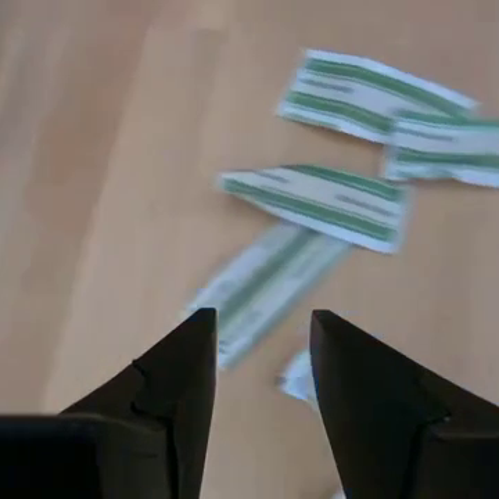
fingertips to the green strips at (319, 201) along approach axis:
0.113 metres
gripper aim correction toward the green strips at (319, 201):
0.041 metres right, 0.005 metres up
